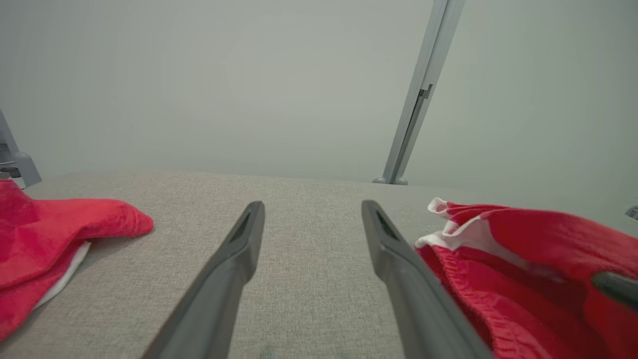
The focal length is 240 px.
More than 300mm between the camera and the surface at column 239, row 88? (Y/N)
Y.
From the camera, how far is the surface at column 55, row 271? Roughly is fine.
Around 170mm.
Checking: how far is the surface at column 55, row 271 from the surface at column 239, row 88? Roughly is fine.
Around 491mm.
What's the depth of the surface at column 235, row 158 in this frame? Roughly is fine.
Around 645mm.
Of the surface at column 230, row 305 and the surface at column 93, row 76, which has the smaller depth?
The surface at column 230, row 305.
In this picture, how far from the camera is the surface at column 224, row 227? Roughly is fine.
Around 256mm.
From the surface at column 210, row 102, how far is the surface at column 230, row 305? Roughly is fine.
Around 602mm.
